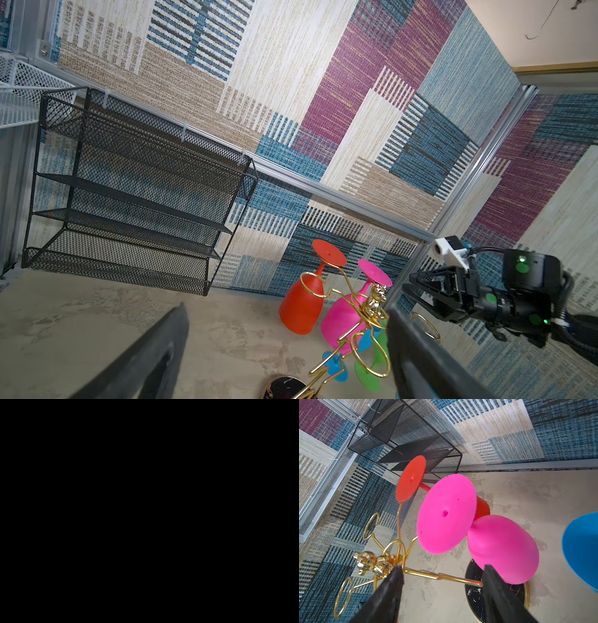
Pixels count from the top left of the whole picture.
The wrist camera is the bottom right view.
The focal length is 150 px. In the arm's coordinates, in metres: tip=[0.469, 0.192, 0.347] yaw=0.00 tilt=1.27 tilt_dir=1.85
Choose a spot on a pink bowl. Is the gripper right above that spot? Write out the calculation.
Pink bowl: pixel (501, 549)
Where the gripper would land: (555, 606)
Error right in the picture ≈ 0.006 m (as if seen from straight overhead; perspective puts the point's pixel left of the landing spot)
Error up in the picture ≈ 0.039 m
Picture right, in the arm's axes = (cos(yaw), sin(yaw)) = (cos(0.00), sin(0.00)) = (1.000, 0.000)
Picture up, in the arm's axes = (-sin(yaw), cos(yaw)) = (0.000, 1.000)
Move = error right × picture right + error up × picture up = 0.006 × (1.000, 0.000) + 0.039 × (0.000, 1.000) = (0.006, 0.039) m
Goal = tip + move = (0.469, 0.192) + (0.006, 0.039) = (0.475, 0.231) m
Distance to move = √(0.006² + 0.039²) = 0.039 m
Lined up (within 0.02 m)? 0.039 ≥ 0.02, so no
